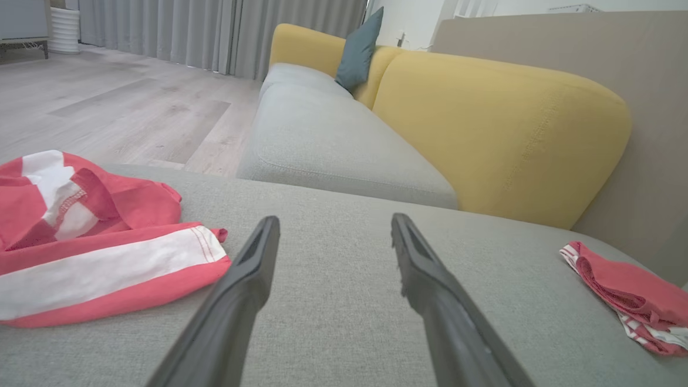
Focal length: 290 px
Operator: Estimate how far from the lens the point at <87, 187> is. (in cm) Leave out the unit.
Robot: 23.1
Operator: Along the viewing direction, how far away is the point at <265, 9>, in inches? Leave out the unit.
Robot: 125.3
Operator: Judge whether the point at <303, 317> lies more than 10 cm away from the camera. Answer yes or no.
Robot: yes
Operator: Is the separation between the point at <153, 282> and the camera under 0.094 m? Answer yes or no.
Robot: no
